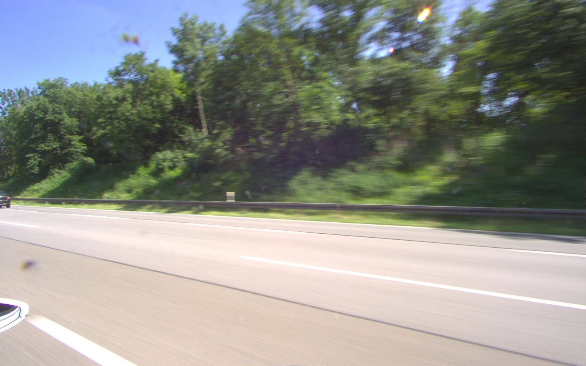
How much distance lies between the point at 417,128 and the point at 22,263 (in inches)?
1038

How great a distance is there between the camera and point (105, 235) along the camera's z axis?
32.2 ft

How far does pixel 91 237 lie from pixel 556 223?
15586 millimetres

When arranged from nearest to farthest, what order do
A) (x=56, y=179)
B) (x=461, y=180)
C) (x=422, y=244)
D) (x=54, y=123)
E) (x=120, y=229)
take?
(x=422, y=244)
(x=120, y=229)
(x=461, y=180)
(x=56, y=179)
(x=54, y=123)

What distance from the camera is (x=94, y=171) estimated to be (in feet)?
131

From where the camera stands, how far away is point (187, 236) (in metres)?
9.65

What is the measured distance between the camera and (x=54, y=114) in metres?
47.5

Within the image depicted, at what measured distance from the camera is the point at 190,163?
29676mm

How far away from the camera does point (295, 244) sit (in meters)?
8.27

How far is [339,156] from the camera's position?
21711 millimetres

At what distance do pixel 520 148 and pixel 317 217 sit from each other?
1194 cm

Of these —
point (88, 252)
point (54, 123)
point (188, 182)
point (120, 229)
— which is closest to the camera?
point (88, 252)

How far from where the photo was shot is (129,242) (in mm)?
8507

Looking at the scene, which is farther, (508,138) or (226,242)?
(508,138)

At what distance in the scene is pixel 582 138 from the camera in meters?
15.2

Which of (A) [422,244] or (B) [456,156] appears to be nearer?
(A) [422,244]

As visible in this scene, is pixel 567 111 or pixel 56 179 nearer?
pixel 567 111

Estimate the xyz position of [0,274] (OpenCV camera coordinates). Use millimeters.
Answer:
(-5179, 1456, 5303)

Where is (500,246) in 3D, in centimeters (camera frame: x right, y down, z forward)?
(542, 146, 783)

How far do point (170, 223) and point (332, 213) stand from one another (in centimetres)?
886

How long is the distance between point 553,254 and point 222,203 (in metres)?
15.6

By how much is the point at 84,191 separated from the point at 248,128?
75.3 feet

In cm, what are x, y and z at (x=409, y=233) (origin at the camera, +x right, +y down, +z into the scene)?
(400, 148, 1029)
